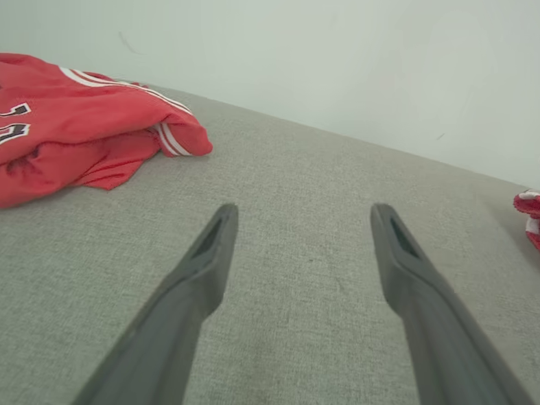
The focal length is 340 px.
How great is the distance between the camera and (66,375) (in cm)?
16.8

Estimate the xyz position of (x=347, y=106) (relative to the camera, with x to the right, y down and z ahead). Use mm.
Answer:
(137, -169, 575)

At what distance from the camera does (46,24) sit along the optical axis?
1.764 feet

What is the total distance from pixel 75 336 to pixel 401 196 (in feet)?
0.93

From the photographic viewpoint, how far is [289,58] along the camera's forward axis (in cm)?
53.7

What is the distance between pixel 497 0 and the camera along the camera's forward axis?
46.5cm

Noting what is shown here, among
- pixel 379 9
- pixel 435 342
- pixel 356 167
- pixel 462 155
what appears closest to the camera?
pixel 435 342

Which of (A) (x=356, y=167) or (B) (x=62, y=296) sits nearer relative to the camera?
(B) (x=62, y=296)

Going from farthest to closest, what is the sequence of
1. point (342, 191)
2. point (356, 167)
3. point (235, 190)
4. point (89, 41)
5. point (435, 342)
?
point (89, 41), point (356, 167), point (342, 191), point (235, 190), point (435, 342)

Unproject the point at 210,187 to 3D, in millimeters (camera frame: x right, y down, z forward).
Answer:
(-48, -13, 280)

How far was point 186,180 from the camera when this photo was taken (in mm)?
281

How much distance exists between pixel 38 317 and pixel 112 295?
0.114ft

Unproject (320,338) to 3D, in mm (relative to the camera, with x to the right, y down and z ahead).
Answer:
(29, 79, 199)

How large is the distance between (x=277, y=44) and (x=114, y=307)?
466 mm

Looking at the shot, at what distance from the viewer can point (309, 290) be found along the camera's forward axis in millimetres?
221

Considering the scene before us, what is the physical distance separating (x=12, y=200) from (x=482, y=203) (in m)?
0.43

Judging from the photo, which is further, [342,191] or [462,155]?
[462,155]

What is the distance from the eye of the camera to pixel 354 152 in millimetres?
396

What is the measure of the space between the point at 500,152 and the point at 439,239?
1.486ft

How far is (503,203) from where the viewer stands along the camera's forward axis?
0.38 metres

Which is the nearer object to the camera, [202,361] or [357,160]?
[202,361]

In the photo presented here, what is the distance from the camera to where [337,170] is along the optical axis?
34.3cm

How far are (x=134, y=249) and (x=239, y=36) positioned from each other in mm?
425
